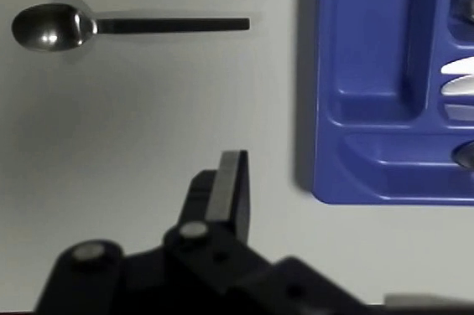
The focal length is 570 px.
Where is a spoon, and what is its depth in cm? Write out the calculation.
Position in the image: (52, 28)
Endpoints: (11, 27), (248, 27)
Size in the image = 248 - 11 = 237 px
Physical size ~ 18.8 cm
Depth = focal length * physical size / size in the image = 570 * 18.8 / 237 = 45.2 cm
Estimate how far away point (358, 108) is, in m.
0.482
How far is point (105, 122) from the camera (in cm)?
51.1
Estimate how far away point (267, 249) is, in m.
0.556
